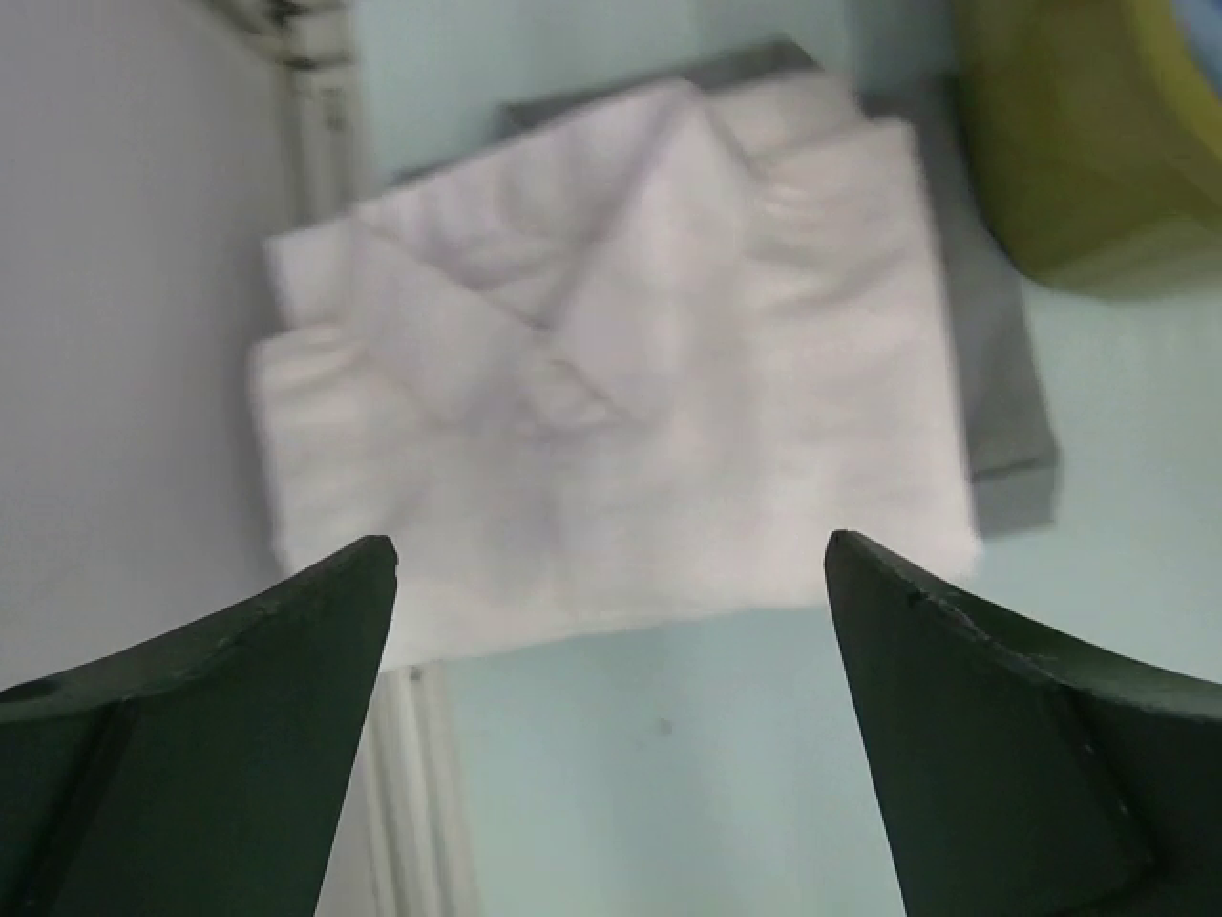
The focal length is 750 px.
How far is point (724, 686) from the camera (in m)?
0.347
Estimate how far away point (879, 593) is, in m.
0.121
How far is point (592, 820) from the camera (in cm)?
35.5
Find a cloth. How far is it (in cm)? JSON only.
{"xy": [631, 354], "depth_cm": 27.9}
